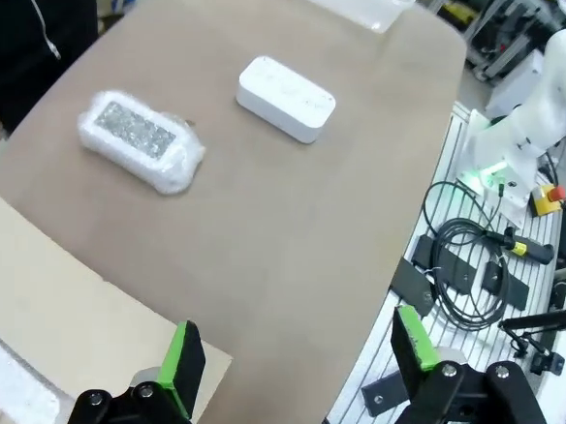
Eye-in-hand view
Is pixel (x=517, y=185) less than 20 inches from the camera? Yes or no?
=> no
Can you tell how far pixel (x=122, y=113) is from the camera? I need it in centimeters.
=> 40.8 centimeters
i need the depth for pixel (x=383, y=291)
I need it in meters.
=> 0.463 meters
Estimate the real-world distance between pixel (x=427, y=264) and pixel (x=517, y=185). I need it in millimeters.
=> 321 millimeters
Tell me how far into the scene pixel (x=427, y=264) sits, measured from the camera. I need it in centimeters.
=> 63.7 centimeters
